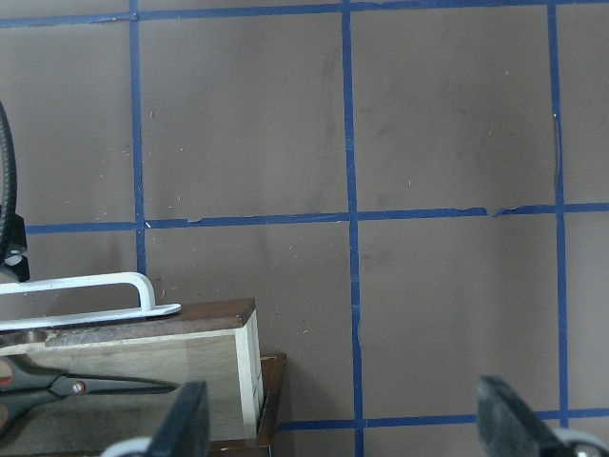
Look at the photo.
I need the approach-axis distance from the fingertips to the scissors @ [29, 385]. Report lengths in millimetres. 153 mm.
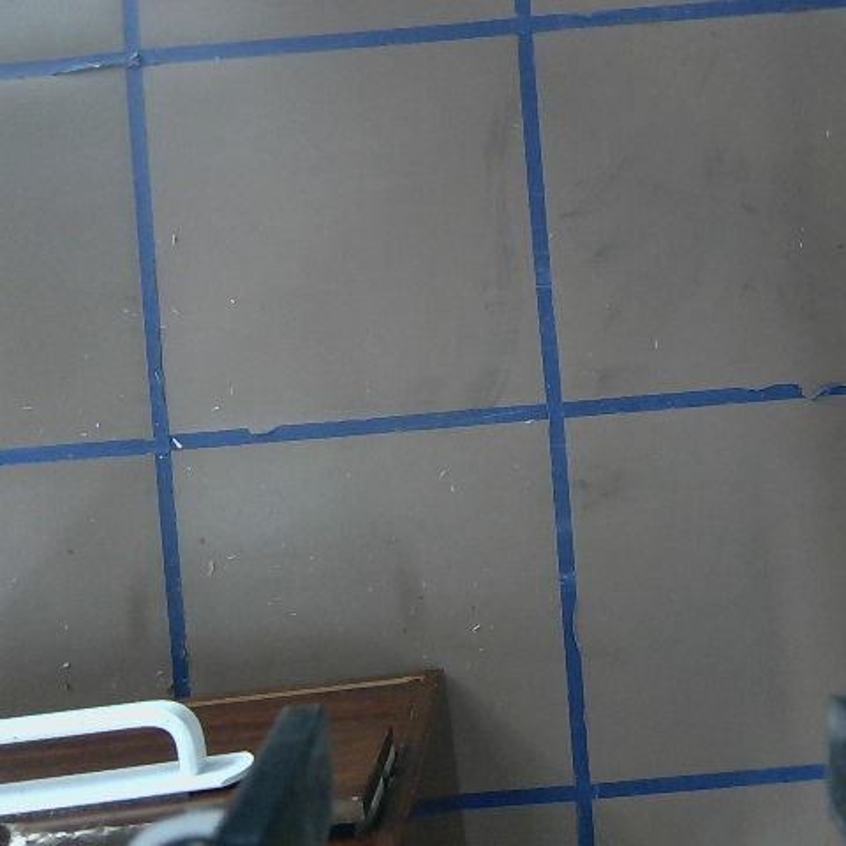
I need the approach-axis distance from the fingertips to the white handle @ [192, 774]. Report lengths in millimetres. 199 mm.
